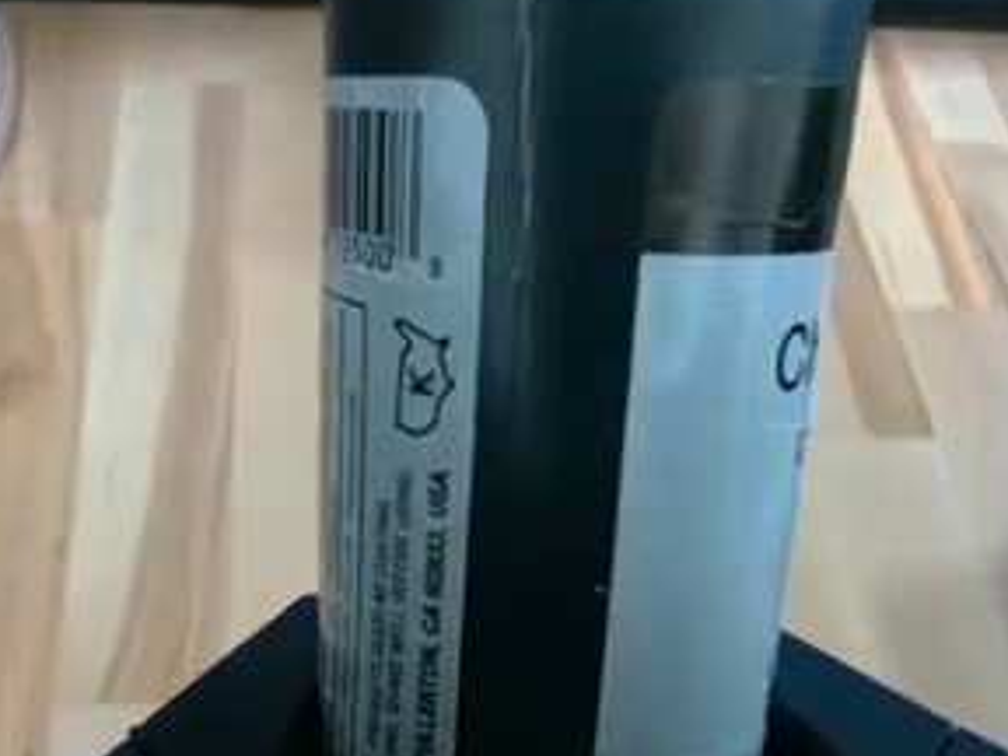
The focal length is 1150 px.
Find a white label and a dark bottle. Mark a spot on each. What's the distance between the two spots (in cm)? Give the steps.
White label: pixel (726, 306), depth: about 6.2 cm
Dark bottle: pixel (603, 26), depth: about 5.7 cm
Difference across the image: about 1.5 cm
Depth difference = 6.2 - 5.7 = 0.5 cm
Distance = sqrt(difference across the image^2 + depth difference^2) = sqrt(1.5^2 + 0.5^2) = 1.6 cm
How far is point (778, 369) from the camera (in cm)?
6.5
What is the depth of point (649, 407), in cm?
6.4
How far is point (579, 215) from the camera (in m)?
0.061
